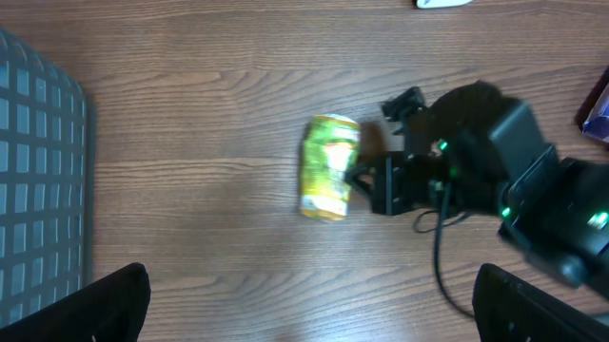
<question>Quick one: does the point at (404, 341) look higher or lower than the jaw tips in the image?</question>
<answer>In the image, the point at (404, 341) appears lower than the jaw tips.</answer>
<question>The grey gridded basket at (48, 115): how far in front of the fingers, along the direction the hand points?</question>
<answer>About 9.9 inches, forward only.</answer>
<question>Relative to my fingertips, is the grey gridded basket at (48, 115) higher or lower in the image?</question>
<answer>The grey gridded basket at (48, 115) is higher in the image.</answer>
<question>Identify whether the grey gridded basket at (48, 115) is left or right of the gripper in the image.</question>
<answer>Left, that's it.</answer>
